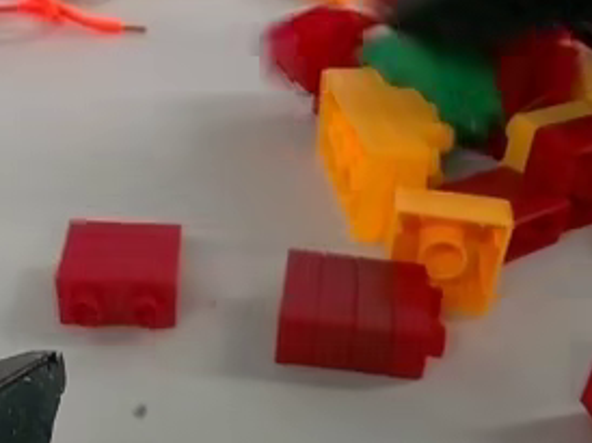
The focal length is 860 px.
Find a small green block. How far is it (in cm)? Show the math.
Location: (454, 83)
Edge pixels: (384, 35), (500, 117)
Span in pixels = √((500 − 384)² + (117 − 35)²) = 142 px
True span ≈ 4.9 cm
Distance = focal length × true span ÷ span in pixels = 860 × 4.9 ÷ 142 = 29.7 cm
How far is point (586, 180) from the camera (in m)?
0.269
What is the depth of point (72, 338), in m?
0.231
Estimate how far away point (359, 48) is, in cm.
32.2
